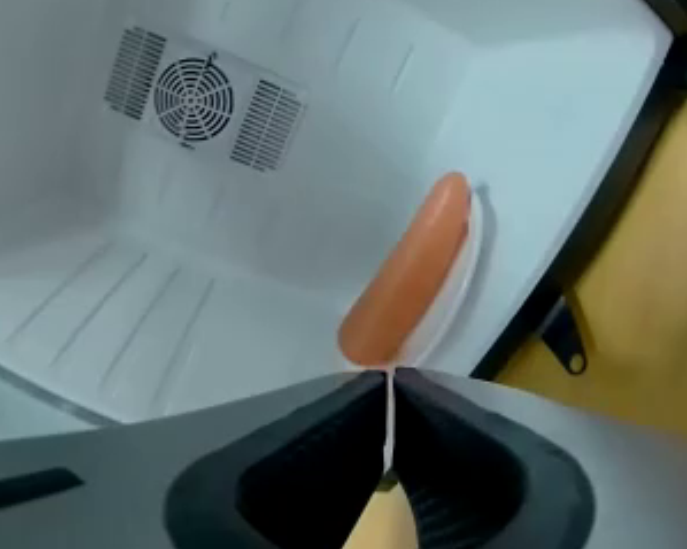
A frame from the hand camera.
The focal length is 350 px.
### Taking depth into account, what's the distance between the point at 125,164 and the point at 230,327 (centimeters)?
Around 20.1 cm.

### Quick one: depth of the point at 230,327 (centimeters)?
The point at 230,327 sits about 33.9 cm away.

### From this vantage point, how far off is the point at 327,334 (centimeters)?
I'd estimate 38.9 cm.

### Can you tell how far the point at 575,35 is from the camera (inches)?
I'd say 6.0 in.

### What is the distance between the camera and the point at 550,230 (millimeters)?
Roughly 166 mm.

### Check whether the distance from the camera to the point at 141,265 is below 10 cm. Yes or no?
no

